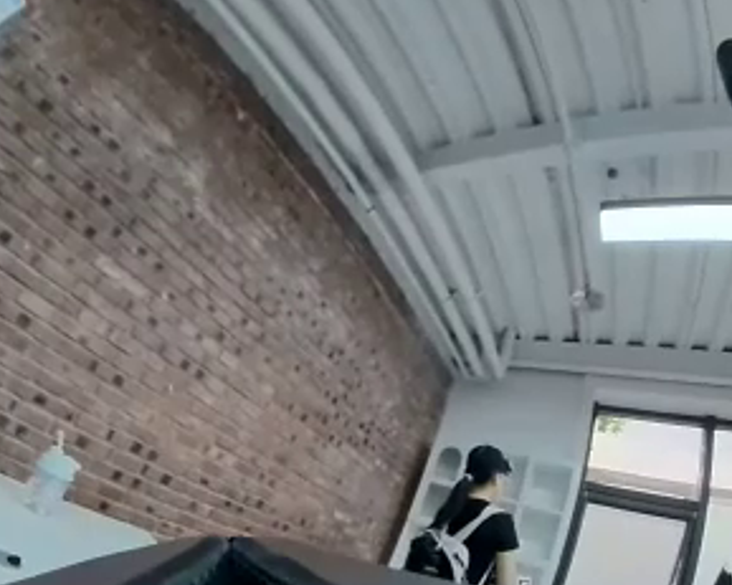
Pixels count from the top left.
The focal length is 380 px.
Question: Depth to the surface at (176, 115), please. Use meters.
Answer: 1.267m.

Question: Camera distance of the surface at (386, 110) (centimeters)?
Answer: 203.6cm.

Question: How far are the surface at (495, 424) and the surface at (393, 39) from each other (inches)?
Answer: 105.2in.

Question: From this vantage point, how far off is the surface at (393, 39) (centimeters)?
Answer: 169.7cm.

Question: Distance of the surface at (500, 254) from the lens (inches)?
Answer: 105.0in.

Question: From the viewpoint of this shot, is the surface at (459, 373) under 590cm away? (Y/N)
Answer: Y.

